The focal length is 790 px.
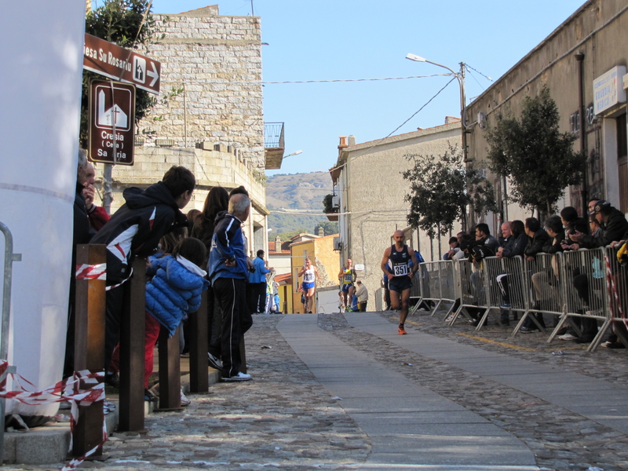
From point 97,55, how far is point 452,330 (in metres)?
8.56

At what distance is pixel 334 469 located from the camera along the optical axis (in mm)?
3883

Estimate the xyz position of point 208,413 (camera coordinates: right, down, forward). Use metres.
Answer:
(-0.75, 1.26, 5.61)

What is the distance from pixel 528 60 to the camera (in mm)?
18547

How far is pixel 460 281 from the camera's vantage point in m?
15.4

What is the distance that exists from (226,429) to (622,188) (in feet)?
36.3

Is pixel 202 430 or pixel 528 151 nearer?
pixel 202 430

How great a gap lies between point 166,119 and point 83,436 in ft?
107

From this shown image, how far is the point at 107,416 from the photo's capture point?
15.4 ft

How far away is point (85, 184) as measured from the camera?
19.8 ft

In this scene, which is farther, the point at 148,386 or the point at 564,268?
the point at 564,268

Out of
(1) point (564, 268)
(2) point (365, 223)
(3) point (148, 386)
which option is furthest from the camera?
(2) point (365, 223)

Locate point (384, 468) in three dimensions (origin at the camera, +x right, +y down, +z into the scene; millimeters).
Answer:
(349, 1156, 3938)

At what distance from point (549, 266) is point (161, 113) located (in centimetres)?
2660

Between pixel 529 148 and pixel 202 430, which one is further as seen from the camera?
pixel 529 148

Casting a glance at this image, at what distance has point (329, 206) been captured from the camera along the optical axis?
62.4 m

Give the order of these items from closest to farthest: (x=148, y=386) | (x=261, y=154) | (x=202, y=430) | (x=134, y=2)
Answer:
1. (x=202, y=430)
2. (x=148, y=386)
3. (x=134, y=2)
4. (x=261, y=154)

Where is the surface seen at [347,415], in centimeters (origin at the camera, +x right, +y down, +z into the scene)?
(23, 126, 552)

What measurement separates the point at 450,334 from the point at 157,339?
26.6 feet

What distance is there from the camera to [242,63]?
35938 mm

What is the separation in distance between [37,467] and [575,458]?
2733 millimetres

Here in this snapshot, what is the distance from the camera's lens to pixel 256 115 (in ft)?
117

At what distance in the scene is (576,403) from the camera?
19.5 feet
